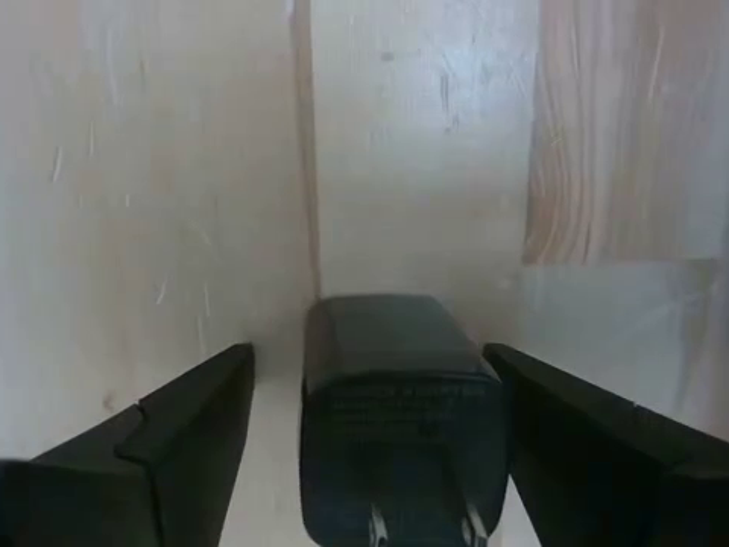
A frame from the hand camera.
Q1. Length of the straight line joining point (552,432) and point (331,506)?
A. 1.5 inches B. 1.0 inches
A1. A. 1.5 inches

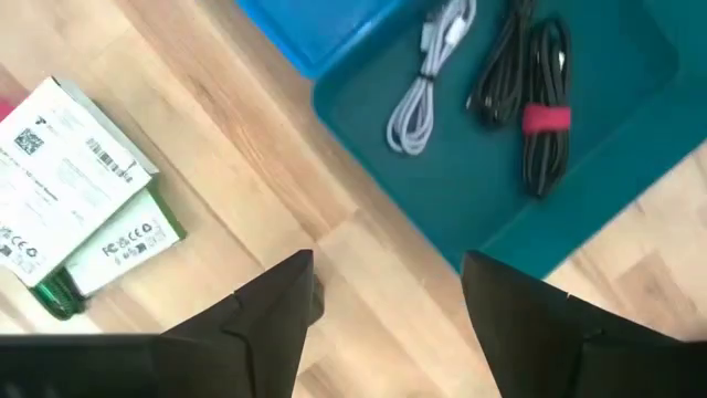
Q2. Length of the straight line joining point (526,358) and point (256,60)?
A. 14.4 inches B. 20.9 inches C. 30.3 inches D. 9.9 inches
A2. D. 9.9 inches

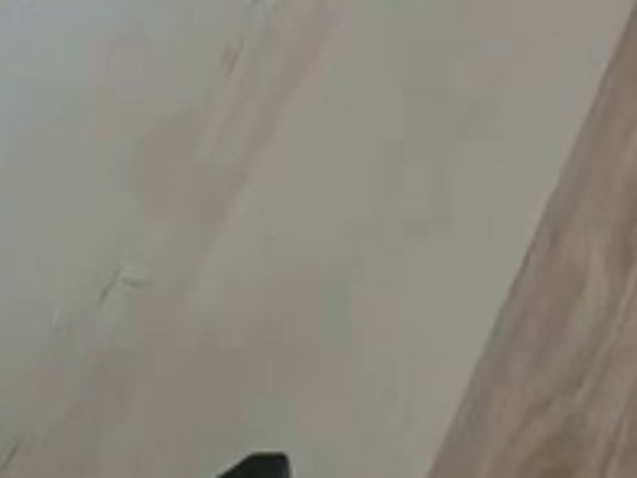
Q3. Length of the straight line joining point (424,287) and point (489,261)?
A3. 0.5 inches

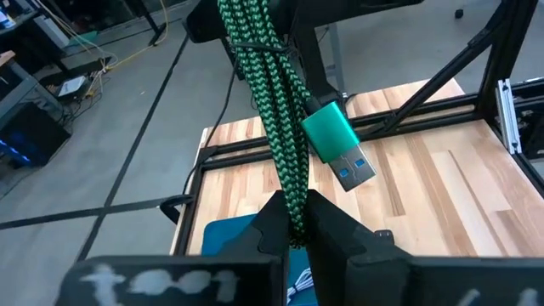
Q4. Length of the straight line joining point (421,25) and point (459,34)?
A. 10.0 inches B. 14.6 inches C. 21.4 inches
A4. B. 14.6 inches

